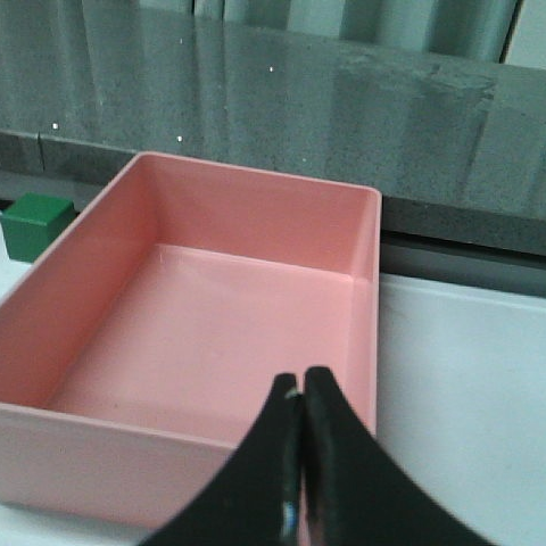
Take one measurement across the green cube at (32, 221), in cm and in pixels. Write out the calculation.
Physical span ≈ 6.6 cm
Opposite edges: (7, 247), (57, 198)
Apparent span = sqrt((57 - 7)^2 + (247 - 198)^2) = 70 px
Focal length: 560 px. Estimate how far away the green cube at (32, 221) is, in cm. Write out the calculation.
Depth = focal length * physical span / apparent span = 560 * 6.6 / 70 = 52.8 cm
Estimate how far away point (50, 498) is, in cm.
34.2
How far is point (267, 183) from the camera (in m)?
0.546
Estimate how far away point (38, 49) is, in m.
0.767
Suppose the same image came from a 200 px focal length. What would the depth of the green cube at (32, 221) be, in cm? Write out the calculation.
Depth = focal length * physical span / apparent span = 200 * 6.6 / 70 = 18.9 cm
